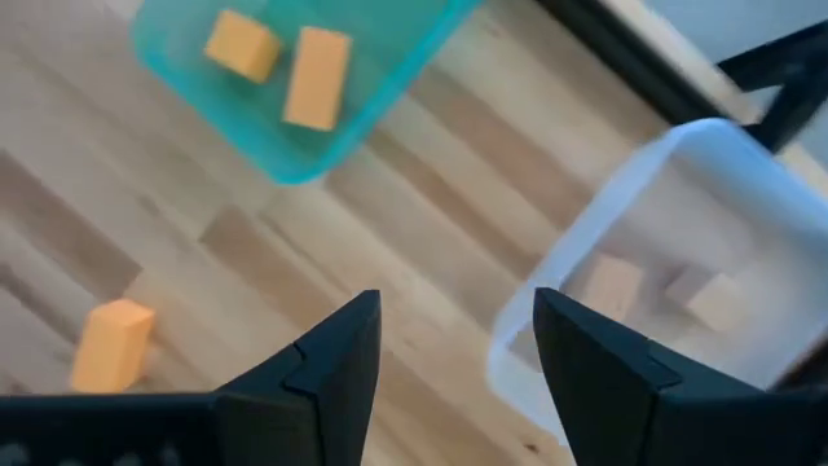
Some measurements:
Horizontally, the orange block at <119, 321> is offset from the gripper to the left.
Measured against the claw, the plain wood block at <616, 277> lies right.
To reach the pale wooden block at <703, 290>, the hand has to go right.
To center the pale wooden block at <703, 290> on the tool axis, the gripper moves 6 in right and 3 in down.
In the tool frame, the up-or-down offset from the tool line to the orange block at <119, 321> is 4 in down.
